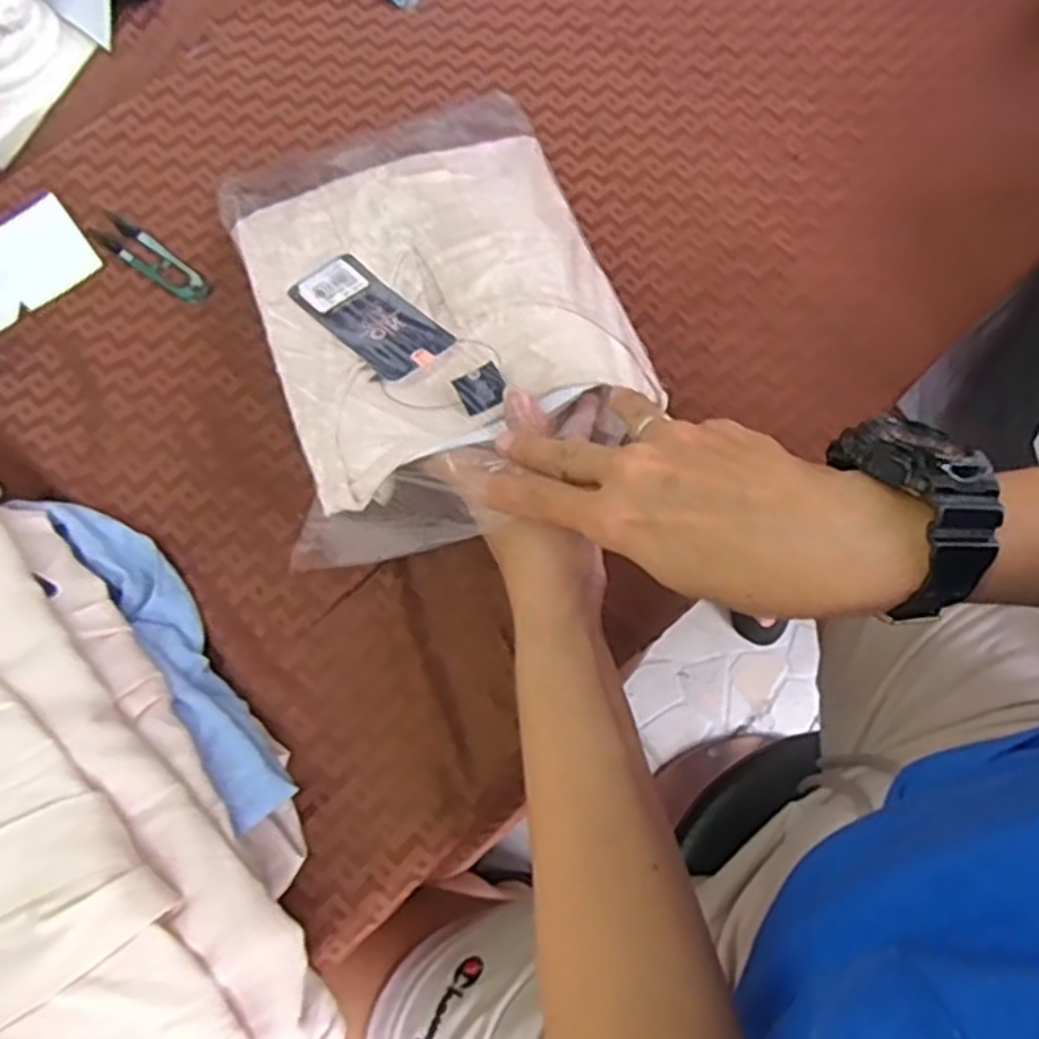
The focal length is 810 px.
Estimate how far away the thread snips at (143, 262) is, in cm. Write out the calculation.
Edges: (106, 217), (211, 293)
Physical span ~ 8.8 cm
Apparent span = sqrt((211 - 106)**2 + (293 - 217)**2) = 130 px
Depth = focal length * physical span / apparent span = 810 * 8.8 / 130 = 54.8 cm
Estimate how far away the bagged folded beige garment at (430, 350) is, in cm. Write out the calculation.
Edges: (345, 140), (477, 536)
Physical span ~ 25.7 cm
Apparent span = sqrt((477 - 345)**2 + (536 - 140)**2) = 417 px
Depth = focal length * physical span / apparent span = 810 * 25.7 / 417 = 49.9 cm
